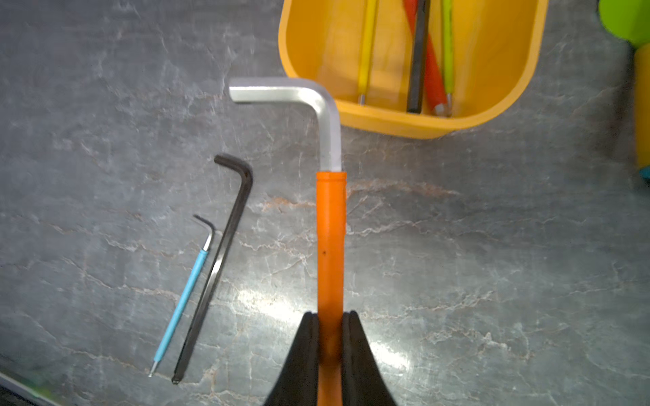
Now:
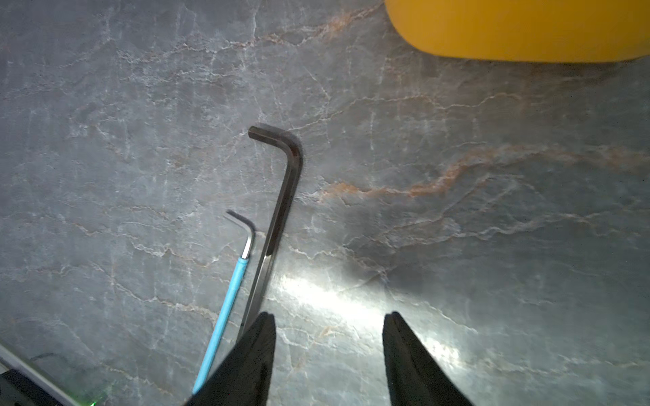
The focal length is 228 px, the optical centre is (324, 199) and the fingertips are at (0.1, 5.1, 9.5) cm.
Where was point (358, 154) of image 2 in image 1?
[290, 178]
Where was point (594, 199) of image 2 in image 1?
[419, 213]
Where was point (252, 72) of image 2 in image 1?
[219, 116]
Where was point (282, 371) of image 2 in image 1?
[230, 335]
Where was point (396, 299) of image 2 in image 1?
[311, 276]
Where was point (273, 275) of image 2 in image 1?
[226, 263]
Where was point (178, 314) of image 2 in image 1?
[145, 297]
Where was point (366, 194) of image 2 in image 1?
[294, 206]
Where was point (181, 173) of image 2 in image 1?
[157, 185]
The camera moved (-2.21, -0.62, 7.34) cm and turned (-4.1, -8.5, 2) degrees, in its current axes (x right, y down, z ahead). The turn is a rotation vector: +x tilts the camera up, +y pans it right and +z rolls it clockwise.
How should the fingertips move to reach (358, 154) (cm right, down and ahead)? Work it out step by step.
In image 1: (290, 178)
Lens distortion: small
Corrected for the turn = (290, 178) rotated by (4.1, 8.5, -2) degrees = (323, 162)
Shift in x = 323 - 358 = -35 px
Pixels from centre = 323 - 324 = -1 px
Depth = (focal length * move right - pixels from centre * move ahead) / shift = (228 * (-2.21) - (-1) * 7.34) / (-35) = (-503.88 - (-7.34)) / (-35) = -496.54 / (-35) = 14.2 cm
Right of the camera: about 2.1 cm
Down from the camera: about -2.6 cm
From the fingertips = (right, down, depth) - fingertips = (2.1, -2.6, 14.2) - (0.1, 5.1, 9.5) = (2.0, -7.7, 4.7) cm
Is that point where the fingertips would close? no
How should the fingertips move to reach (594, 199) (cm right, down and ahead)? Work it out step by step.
In image 1: (419, 213)
Lens distortion: small
Corrected for the turn = (419, 213) rotated by (4.1, 8.5, -2) degrees = (462, 193)
Shift in x = 462 - 594 = -132 px
Pixels from centre = 462 - 324 = 138 px
Depth = (focal length * move right - pixels from centre * move ahead) / shift = (228 * (-2.21) - 138 * 7.34) / (-132) = (-503.88 - 1012.92) / (-132) = -1516.8 / (-132) = 11.5 cm
Right of the camera = (x - centre x) * depth / focal length = (594 - 324) * 11.5 / 228 = 13.6 cm
Down from the camera = (y - centre y) * depth / focal length = (199 - 199) * 11.5 / 228 = 0.0 cm
From the fingertips = (right, down, depth) - fingertips = (13.6, 0.0, 11.5) - (0.1, 5.1, 9.5) = (13.5, -5.1, 2.0) cm
Is that point where the fingertips would close? no
